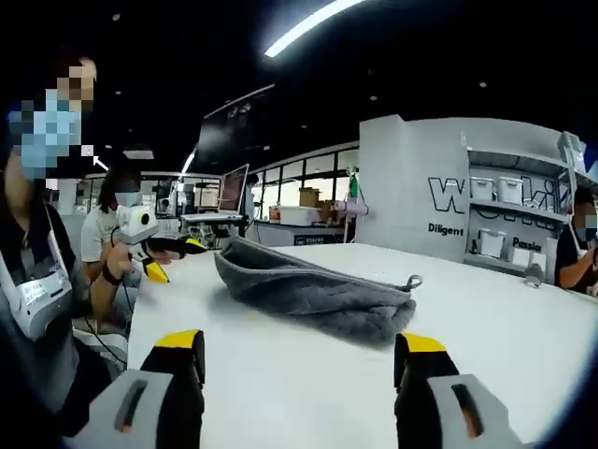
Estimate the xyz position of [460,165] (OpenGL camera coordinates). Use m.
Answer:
(2.338, 1.109, -2.012)

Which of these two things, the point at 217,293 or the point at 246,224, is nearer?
the point at 217,293

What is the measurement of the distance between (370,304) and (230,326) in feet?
0.66

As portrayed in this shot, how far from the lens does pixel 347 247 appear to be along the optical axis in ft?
3.63

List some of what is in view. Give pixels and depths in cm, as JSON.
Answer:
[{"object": "towel", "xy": [319, 291], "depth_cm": 28.2}]

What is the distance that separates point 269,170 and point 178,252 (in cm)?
582.7

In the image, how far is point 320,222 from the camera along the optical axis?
116.54 inches

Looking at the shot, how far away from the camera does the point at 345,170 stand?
3999mm

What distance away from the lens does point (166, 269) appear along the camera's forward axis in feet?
1.42

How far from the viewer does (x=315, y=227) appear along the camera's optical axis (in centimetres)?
259.3

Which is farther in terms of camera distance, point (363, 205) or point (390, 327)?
point (363, 205)

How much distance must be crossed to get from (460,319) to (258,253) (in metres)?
0.40

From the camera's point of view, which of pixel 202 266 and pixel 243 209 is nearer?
pixel 202 266

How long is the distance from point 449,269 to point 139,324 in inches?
38.22

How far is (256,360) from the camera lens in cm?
18.5

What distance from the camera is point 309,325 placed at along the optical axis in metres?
0.27

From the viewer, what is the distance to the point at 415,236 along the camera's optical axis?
256.3cm

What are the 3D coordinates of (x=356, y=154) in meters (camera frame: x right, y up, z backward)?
(1.187, 1.818, -3.765)
